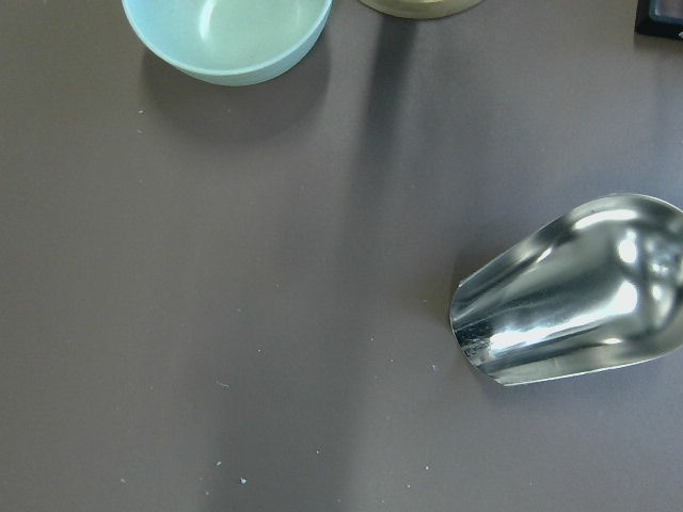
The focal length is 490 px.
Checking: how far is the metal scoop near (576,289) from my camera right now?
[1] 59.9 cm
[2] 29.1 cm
2
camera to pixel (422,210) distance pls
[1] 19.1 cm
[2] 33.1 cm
2
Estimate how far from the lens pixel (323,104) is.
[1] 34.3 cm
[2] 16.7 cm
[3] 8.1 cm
1
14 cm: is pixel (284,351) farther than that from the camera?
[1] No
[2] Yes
2
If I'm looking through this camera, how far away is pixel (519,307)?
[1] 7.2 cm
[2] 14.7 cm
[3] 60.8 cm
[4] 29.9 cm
4
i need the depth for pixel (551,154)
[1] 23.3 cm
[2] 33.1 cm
2
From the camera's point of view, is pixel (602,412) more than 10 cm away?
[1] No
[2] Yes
2
